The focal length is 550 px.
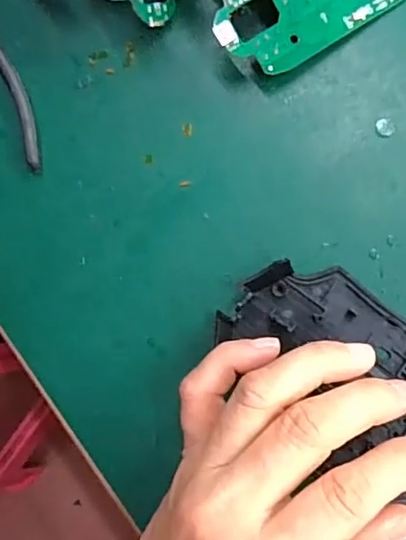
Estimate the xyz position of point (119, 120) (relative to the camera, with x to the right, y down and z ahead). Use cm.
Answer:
(-3.8, -6.9, 26.2)

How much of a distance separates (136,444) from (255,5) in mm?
201

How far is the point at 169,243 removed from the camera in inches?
10.06

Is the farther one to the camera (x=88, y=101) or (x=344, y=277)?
(x=88, y=101)

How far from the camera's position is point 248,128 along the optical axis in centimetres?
25.3

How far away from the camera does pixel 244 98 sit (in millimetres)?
255

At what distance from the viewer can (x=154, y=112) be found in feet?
0.853

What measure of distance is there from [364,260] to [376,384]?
6.7cm

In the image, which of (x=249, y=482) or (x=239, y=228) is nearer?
(x=249, y=482)

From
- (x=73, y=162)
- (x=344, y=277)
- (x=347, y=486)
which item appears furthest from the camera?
(x=73, y=162)

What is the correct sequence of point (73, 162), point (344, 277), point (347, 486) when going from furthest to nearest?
point (73, 162) > point (344, 277) > point (347, 486)

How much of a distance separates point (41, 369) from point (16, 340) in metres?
0.019

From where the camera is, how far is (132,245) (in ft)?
0.848

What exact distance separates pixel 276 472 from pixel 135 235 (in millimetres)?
129

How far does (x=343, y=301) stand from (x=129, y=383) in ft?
0.338

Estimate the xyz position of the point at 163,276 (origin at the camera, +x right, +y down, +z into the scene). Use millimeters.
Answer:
(-18, 3, 254)

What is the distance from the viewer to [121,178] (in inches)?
10.31

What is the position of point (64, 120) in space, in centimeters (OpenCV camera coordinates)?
(-6.5, -7.0, 26.7)

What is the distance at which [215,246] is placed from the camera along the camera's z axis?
25.1 centimetres

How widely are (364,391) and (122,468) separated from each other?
121 mm

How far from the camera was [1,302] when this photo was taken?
0.865 ft

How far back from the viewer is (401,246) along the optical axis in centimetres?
24.0
